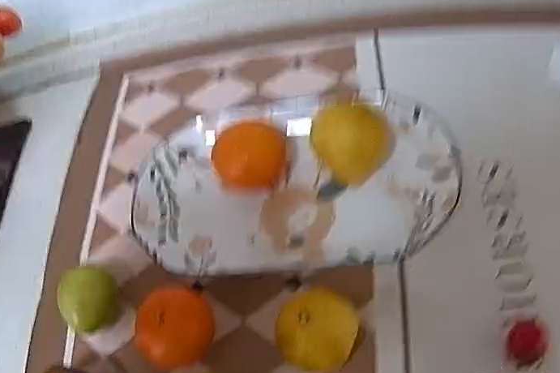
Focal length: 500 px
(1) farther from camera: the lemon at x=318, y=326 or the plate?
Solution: Of the lemon at x=318, y=326 and the plate, the more distant from the viewpoint is the plate.
